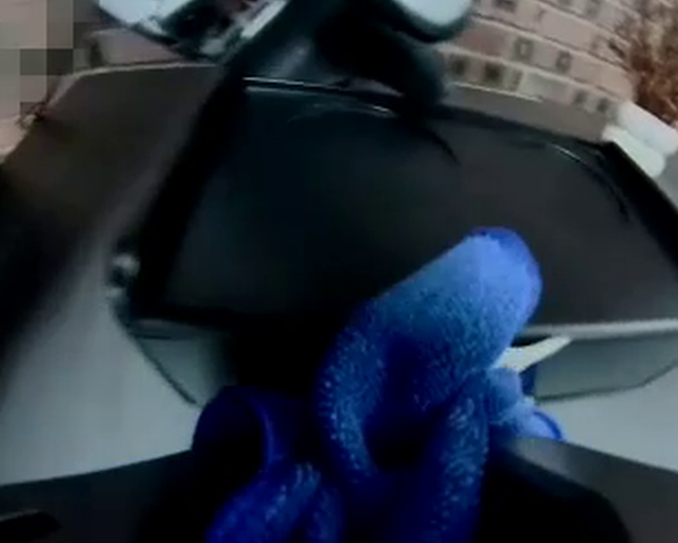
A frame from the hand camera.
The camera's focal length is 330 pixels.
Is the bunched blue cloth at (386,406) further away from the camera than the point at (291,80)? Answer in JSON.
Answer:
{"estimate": false}
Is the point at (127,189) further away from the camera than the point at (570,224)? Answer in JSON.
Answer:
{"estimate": true}
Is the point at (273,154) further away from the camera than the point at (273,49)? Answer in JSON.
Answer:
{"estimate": false}
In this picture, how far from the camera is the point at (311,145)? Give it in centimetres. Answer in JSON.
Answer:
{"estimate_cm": 13.4}
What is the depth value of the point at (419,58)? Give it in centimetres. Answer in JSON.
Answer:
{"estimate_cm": 14.8}
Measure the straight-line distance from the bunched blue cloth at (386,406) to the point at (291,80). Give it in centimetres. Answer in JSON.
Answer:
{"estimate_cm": 16.3}
